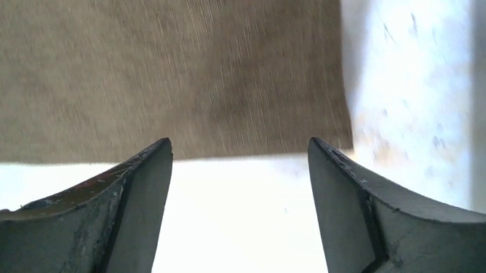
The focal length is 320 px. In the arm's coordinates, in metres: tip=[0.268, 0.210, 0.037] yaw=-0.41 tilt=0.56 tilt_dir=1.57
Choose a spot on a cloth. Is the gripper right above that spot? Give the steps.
Cloth: pixel (135, 33)
Where the gripper would land: (252, 121)
Gap right in the image: about -0.063 m
Gap up in the image: about 0.046 m
Image right, in the arm's axes = (cos(yaw), sin(yaw)) = (cos(-0.41), sin(-0.41)) = (0.917, -0.399)
Image up, in the arm's axes = (-sin(yaw), cos(yaw)) = (0.399, 0.917)
Move = gap right * image right + gap up * image up = -0.063 * (0.917, -0.399) + 0.046 * (0.399, 0.917) = (-0.039, 0.067) m
Target = tip + move = (0.268, 0.210) + (-0.039, 0.067) = (0.229, 0.277) m
Length of the move = sqrt((-0.039)^2 + 0.067^2) = 0.078 m
Lined up (within 0.02 m)? 0.078 >= 0.02, so no
